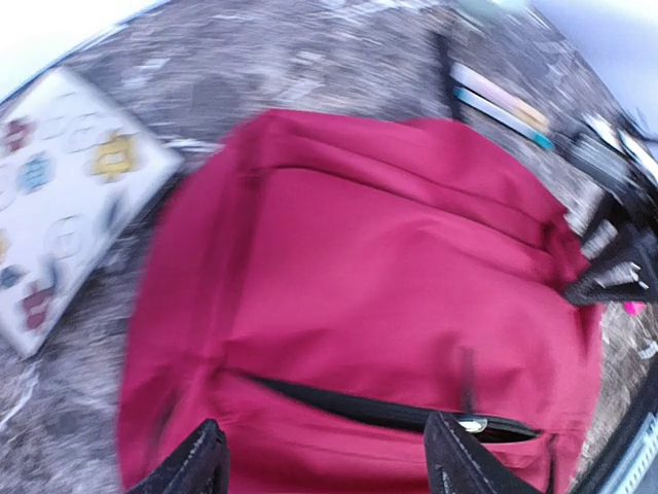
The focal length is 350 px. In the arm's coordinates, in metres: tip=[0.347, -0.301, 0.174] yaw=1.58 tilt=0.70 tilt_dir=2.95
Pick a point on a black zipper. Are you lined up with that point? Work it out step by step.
Black zipper: at (371, 412)
Spot straight below the gripper: (295, 387)
Offset right in the picture ~ 0.045 m
Offset up in the picture ~ -0.016 m
Picture right, in the arm's axes = (cos(yaw), sin(yaw)) = (cos(1.58), sin(1.58)) = (-0.009, 1.000)
Picture up, in the arm's axes = (-sin(yaw), cos(yaw)) = (-1.000, -0.009)
Move = offset right * picture right + offset up * picture up = 0.045 * (-0.009, 1.000) + (-0.016) * (-1.000, -0.009) = (0.016, 0.045) m
Goal = tip + move = (0.347, -0.301) + (0.016, 0.045) = (0.363, -0.256) m
Length of the move = sqrt(0.016**2 + 0.045**2) = 0.048 m
Lined up (within 0.02 m)? 0.048 >= 0.02, so no
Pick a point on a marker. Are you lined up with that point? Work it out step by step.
Marker: at (465, 95)
Spot straight below the gripper: (295, 387)
Offset right in the picture ~ 0.176 m
Offset up in the picture ~ 0.266 m
Picture right, in the arm's axes = (cos(yaw), sin(yaw)) = (cos(1.58), sin(1.58)) = (-0.009, 1.000)
Picture up, in the arm's axes = (-sin(yaw), cos(yaw)) = (-1.000, -0.009)
Move = offset right * picture right + offset up * picture up = 0.176 * (-0.009, 1.000) + 0.266 * (-1.000, -0.009) = (-0.268, 0.174) m
Goal = tip + move = (0.347, -0.301) + (-0.268, 0.174) = (0.079, -0.127) m
Length of the move = sqrt((-0.268)**2 + 0.174**2) = 0.320 m
Lined up (within 0.02 m)? 0.320 >= 0.02, so no
